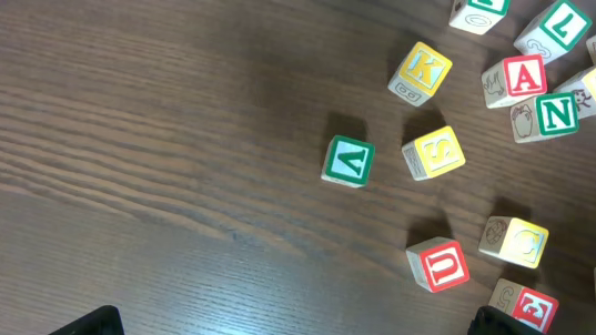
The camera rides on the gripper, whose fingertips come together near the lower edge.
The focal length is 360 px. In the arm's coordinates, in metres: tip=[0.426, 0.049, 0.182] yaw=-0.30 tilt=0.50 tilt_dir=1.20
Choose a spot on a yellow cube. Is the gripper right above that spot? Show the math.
Yellow cube: at (514, 239)
Going straight down, the gripper lands at: (283, 254)
Offset right in the image ≈ 0.166 m
Offset up in the image ≈ 0.015 m
Image right, in the arm's axes = (cos(yaw), sin(yaw)) = (cos(-0.30), sin(-0.30)) = (0.955, -0.296)
Image up, in the arm's axes = (-sin(yaw), cos(yaw)) = (0.296, 0.955)
Move = offset right × image right + offset up × image up = 0.166 × (0.955, -0.296) + 0.015 × (0.296, 0.955) = (0.163, -0.035) m
Goal = tip + move = (0.426, 0.049) + (0.163, -0.035) = (0.589, 0.014) m
Distance to move = √(0.163² + (-0.035)²) = 0.167 m
Lined up (within 0.02 m)? 0.167 ≥ 0.02, so no
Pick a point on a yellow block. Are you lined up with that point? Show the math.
Yellow block: at (425, 68)
Going straight down, the gripper lands at: (283, 254)
Offset right in the image ≈ 0.101 m
Offset up in the image ≈ 0.137 m
Image right, in the arm's axes = (cos(yaw), sin(yaw)) = (cos(-0.30), sin(-0.30)) = (0.955, -0.296)
Image up, in the arm's axes = (-sin(yaw), cos(yaw)) = (0.296, 0.955)
Move = offset right × image right + offset up × image up = 0.101 × (0.955, -0.296) + 0.137 × (0.296, 0.955) = (0.137, 0.101) m
Goal = tip + move = (0.426, 0.049) + (0.137, 0.101) = (0.563, 0.150) m
Distance to move = √(0.137² + 0.101²) = 0.170 m
Lined up (within 0.02 m)? 0.170 ≥ 0.02, so no
